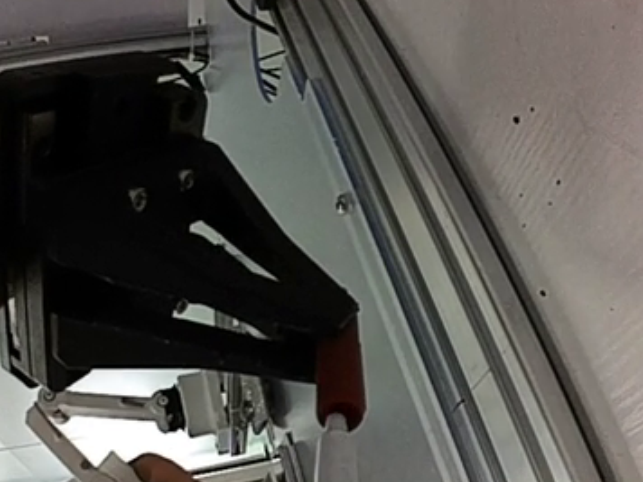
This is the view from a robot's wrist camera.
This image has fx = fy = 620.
Q1. distance camera the surface at (428, 201)
Round it.
A1. The scene depth at the surface at (428, 201) is 24 centimeters.

Q2. How far is the surface at (428, 201) located from the surface at (185, 217)? Round it.
A2. The vector from the surface at (428, 201) to the surface at (185, 217) has a length of 10 centimeters.

Q3. What depth does the camera see the surface at (595, 161) at? Round it.
A3. The surface at (595, 161) is at a depth of 16 centimeters.

Q4. I want to know how far the surface at (615, 89) is from the camera. Round it.
A4. Seen from the camera, the surface at (615, 89) lies at a depth of 15 centimeters.

Q5. is the surface at (412, 192) nearer to camera compared to the surface at (185, 217)
(Y/N)
A5. N

Q6. How far away does the surface at (624, 318) sit from the point where this was shot? Round it.
A6. The distance between the camera and the surface at (624, 318) comes out to 16 centimeters.

Q7. What distance is the surface at (69, 268) from the camera at? Round it.
A7. The z-distance from the camera to the surface at (69, 268) is 16 centimeters.

